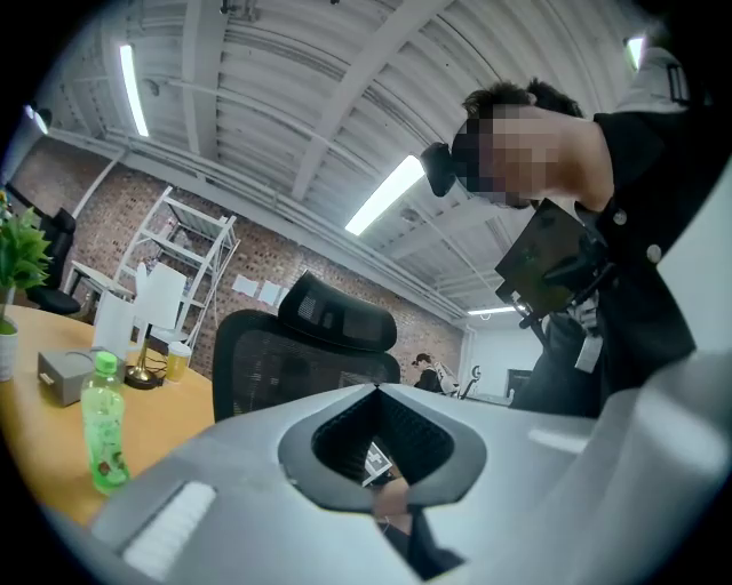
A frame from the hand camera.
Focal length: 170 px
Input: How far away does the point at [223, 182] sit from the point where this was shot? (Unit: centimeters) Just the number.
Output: 166.3
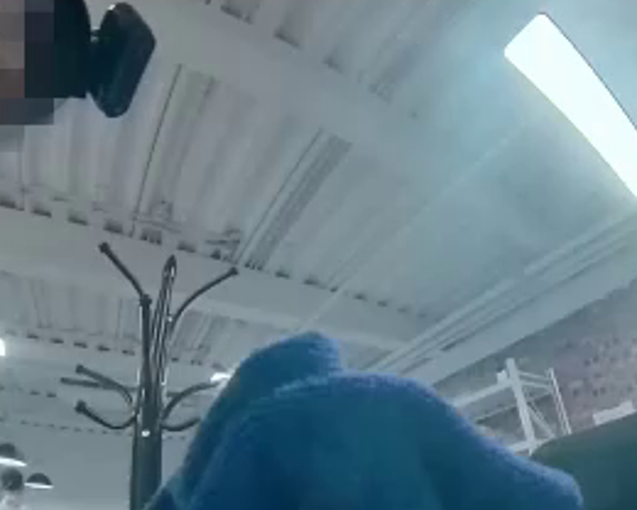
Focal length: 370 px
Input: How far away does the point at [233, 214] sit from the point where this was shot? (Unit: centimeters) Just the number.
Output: 249.3
